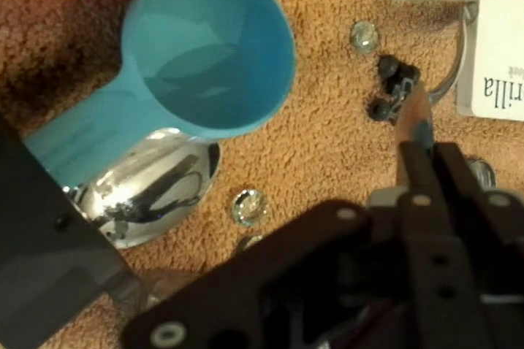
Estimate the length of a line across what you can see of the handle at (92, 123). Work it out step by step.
Physical span: about 2.2 cm
Edge pixels: (79, 103), (116, 159)
Apparent span = sqrt((116 - 79)^2 + (159 - 103)^2) = 67 px
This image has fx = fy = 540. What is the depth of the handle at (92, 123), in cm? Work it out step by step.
Depth = focal length * physical span / apparent span = 540 * 2.2 / 67 = 17.7 cm
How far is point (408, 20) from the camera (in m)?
0.320
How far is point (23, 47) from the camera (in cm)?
19.7
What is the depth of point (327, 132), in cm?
28.8
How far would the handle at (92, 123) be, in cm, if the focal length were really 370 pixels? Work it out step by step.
Depth = focal length * physical span / apparent span = 370 * 2.2 / 67 = 12.1 cm
